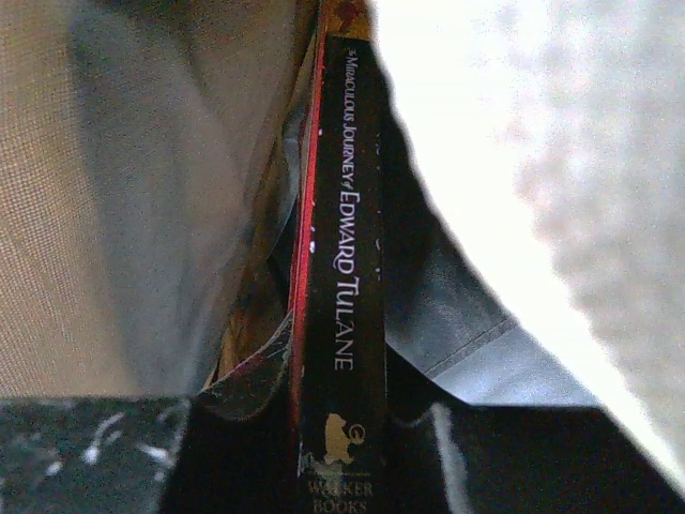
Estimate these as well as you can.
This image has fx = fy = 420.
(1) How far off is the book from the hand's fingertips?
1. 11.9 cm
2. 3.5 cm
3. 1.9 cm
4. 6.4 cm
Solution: 4
